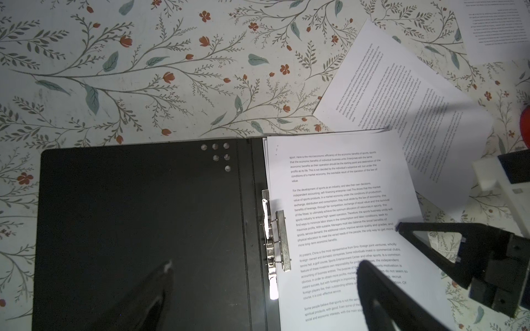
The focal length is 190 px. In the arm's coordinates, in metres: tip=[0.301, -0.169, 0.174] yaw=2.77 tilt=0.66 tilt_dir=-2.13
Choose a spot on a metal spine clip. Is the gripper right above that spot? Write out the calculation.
Metal spine clip: at (277, 240)
Where the gripper would land: (245, 228)
Gap right in the image ≈ 0.043 m
Gap up in the image ≈ -0.016 m
Image right, in the arm's axes = (cos(yaw), sin(yaw)) = (cos(2.77), sin(2.77)) = (-0.932, 0.363)
Image up, in the arm's axes = (-sin(yaw), cos(yaw)) = (-0.363, -0.932)
Move = gap right × image right + gap up × image up = 0.043 × (-0.932, 0.363) + (-0.016) × (-0.363, -0.932) = (-0.034, 0.031) m
Goal = tip + move = (0.301, -0.169) + (-0.034, 0.031) = (0.267, -0.138) m
Distance to move = √((-0.034)² + 0.031²) = 0.046 m
Lined up (within 0.02 m)? 0.046 ≥ 0.02, so no
